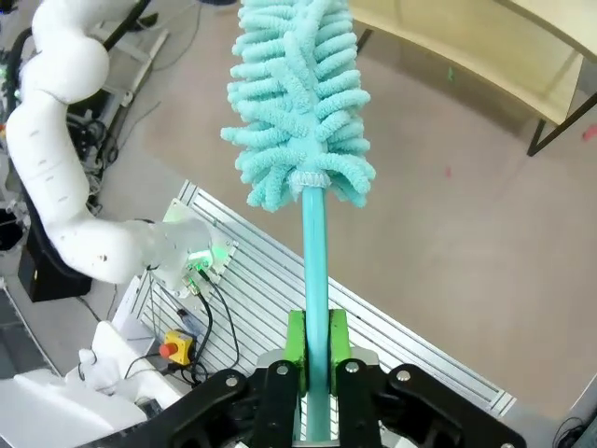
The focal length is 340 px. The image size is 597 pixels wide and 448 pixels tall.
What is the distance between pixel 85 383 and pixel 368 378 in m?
1.18

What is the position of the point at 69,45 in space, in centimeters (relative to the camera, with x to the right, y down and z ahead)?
(-35.7, -29.2, 38.1)

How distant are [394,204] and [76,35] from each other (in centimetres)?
62.2

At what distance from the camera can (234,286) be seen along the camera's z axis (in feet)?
2.81

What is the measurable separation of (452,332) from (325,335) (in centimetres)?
52.3

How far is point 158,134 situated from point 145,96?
146.8 cm

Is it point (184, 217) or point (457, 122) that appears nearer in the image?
point (457, 122)

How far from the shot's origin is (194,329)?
88.6 cm

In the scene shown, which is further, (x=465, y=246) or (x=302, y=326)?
(x=465, y=246)

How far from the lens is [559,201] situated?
1.584ft

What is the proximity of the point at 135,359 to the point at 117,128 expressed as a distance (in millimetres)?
1736

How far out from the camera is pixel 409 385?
9.4 centimetres

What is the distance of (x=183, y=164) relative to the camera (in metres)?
0.75

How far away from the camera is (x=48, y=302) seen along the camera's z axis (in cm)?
241.5

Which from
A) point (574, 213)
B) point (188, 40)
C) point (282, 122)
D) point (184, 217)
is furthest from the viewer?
point (188, 40)

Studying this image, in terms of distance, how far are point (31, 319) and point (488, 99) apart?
3.86 metres

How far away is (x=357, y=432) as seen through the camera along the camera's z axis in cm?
7.7

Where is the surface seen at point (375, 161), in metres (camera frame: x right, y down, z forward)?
(0.143, -0.131, 0.601)

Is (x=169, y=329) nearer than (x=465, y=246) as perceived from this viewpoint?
No

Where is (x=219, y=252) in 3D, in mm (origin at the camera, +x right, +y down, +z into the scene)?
(-201, 52, 851)

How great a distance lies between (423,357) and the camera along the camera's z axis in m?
0.68

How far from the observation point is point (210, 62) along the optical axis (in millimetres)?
727

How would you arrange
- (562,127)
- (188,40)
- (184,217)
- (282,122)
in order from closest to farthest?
(282,122), (562,127), (184,217), (188,40)
